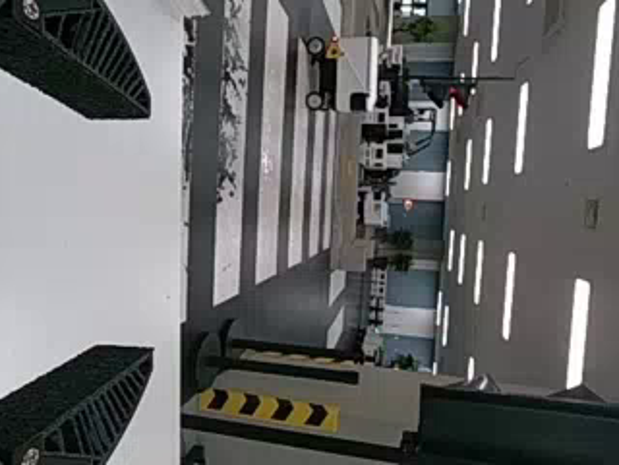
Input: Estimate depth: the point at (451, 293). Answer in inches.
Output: 439.2 in.
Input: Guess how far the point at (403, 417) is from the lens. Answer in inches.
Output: 87.7 in.
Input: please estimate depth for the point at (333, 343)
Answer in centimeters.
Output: 754.8 cm.
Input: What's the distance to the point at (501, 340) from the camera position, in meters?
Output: 6.184 m.
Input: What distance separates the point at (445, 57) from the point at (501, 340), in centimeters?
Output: 911.6 cm.
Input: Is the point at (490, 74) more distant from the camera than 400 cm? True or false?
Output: True.
